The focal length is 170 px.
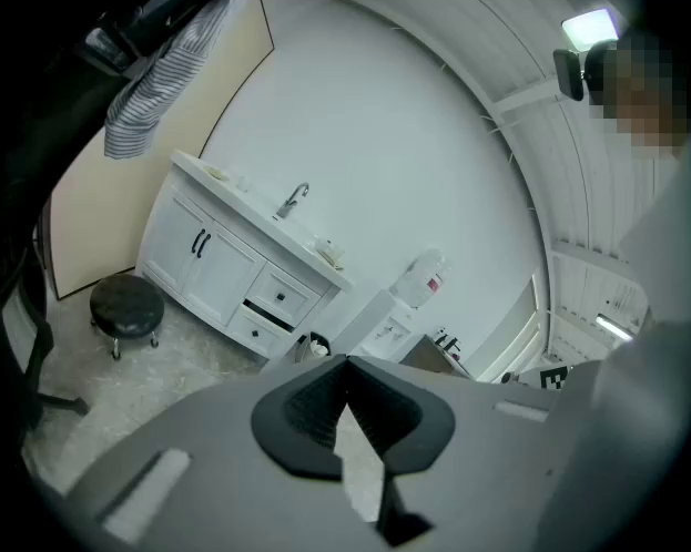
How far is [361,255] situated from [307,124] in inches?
38.33

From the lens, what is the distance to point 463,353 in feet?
5.932

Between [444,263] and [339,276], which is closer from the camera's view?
[339,276]

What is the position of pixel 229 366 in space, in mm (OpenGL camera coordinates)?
(-648, -505, -754)

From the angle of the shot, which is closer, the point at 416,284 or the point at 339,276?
the point at 339,276

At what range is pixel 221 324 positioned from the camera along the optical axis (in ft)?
2.380

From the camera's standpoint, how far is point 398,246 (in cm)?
121.3

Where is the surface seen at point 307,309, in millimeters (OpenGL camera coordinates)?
(-180, -161, -776)

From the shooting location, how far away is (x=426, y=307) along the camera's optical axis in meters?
1.441

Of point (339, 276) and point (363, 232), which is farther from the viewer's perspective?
point (363, 232)

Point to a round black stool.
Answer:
[126, 308]

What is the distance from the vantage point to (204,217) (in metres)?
0.557

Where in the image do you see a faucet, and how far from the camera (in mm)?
(292,200), 943 mm

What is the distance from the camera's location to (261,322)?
74.6 centimetres

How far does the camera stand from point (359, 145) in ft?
3.094

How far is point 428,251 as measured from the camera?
1200 mm

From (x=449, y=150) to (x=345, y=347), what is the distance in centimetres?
174.9

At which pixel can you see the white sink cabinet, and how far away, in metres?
(230, 267), 0.648 metres

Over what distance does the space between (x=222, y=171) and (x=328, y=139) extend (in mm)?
744

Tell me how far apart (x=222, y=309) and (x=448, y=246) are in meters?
1.638
